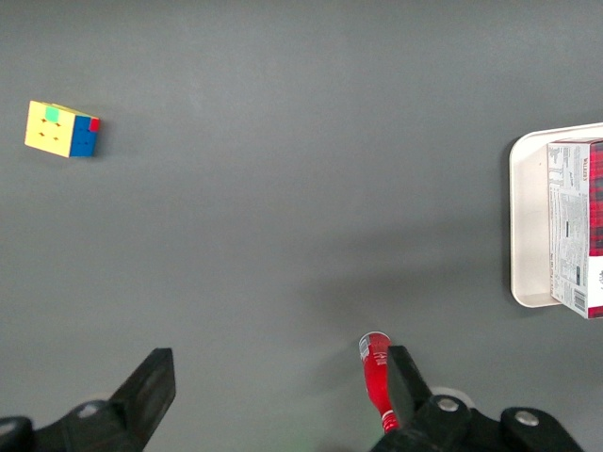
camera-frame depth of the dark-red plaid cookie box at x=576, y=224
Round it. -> Approx. 49 cm.
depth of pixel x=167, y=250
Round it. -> Approx. 56 cm.
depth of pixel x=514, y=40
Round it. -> Approx. 49 cm.
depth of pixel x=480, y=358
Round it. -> Approx. 60 cm.
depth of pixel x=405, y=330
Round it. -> Approx. 59 cm.
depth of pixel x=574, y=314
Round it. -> Approx. 58 cm.
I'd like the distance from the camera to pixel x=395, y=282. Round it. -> Approx. 57 cm.
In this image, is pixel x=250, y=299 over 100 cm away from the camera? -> No.
